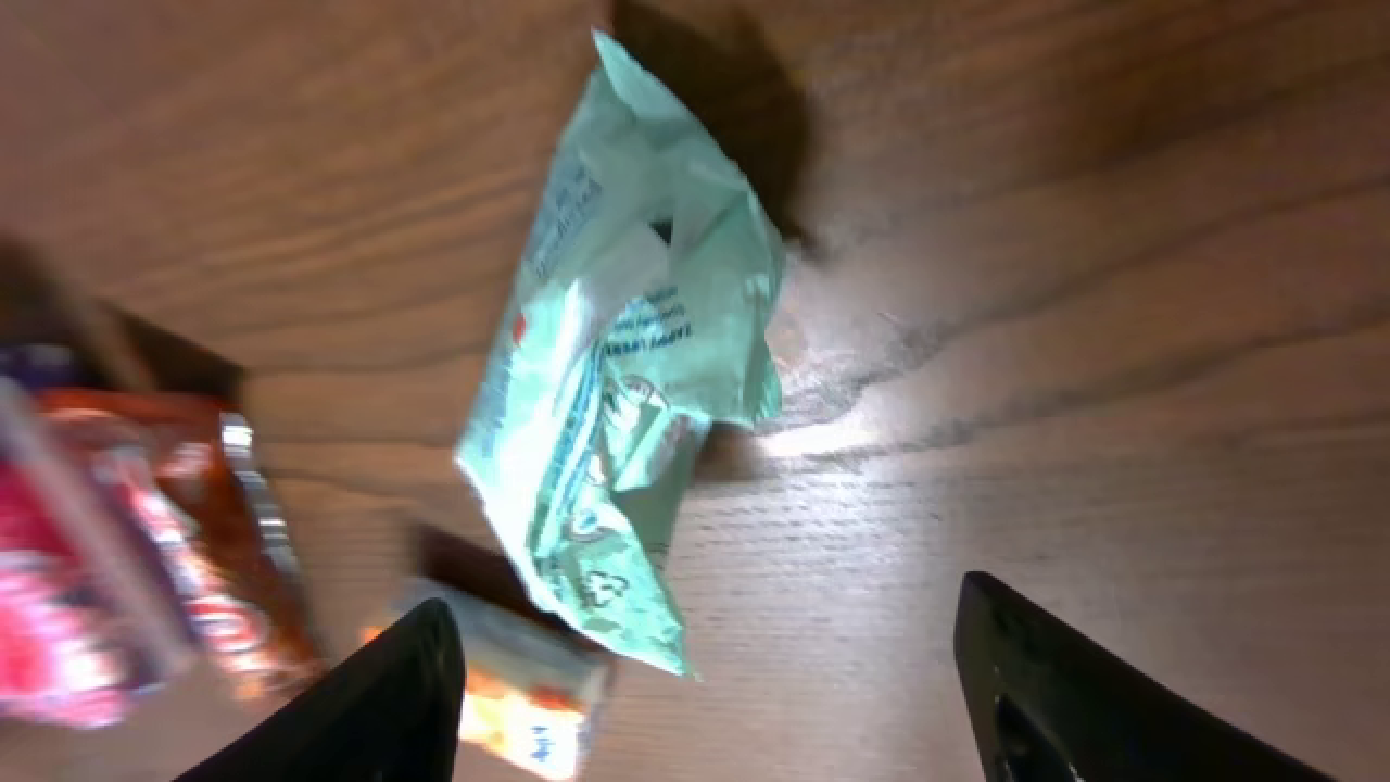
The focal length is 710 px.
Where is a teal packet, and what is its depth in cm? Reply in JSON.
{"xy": [630, 359], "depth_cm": 11.1}
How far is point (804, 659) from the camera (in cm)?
20.6
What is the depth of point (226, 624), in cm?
23.7
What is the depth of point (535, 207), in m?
0.156
